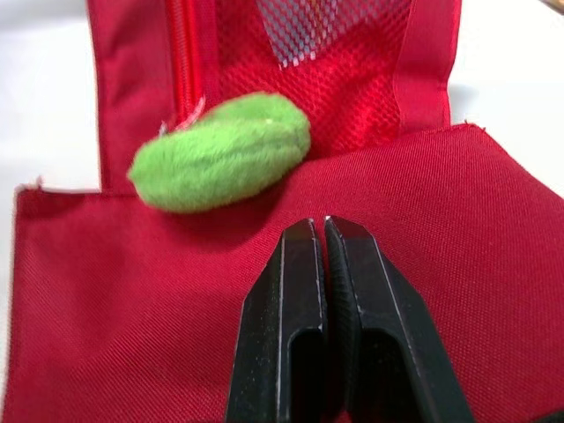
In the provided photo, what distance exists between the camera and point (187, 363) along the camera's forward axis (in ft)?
0.29

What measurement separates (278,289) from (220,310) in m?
0.04

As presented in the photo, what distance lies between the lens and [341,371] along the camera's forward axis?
0.207 feet

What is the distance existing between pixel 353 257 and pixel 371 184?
0.159 feet

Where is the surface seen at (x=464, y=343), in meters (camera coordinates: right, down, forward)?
(0.045, 0.033, 0.084)

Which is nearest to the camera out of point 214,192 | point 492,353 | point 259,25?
point 492,353

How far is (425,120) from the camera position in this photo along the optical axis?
14.9 centimetres

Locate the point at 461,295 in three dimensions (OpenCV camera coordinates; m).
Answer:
(0.048, 0.023, 0.091)

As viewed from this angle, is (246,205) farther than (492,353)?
Yes

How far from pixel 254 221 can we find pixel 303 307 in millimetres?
57

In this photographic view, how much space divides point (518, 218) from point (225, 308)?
3.59 inches

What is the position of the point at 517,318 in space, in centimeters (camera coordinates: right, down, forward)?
(6.0, 2.7, 8.6)

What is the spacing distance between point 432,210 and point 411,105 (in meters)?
0.07

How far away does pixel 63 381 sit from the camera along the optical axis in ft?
0.29

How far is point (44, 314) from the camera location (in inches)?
4.03

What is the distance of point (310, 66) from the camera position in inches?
5.92

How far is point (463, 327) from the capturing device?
0.09 metres

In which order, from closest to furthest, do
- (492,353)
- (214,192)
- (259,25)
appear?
1. (492,353)
2. (214,192)
3. (259,25)

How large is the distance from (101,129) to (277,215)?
0.10 meters

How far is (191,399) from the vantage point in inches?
3.30

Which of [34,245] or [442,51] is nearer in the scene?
[34,245]

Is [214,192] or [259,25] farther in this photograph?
[259,25]

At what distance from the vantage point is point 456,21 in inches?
6.00
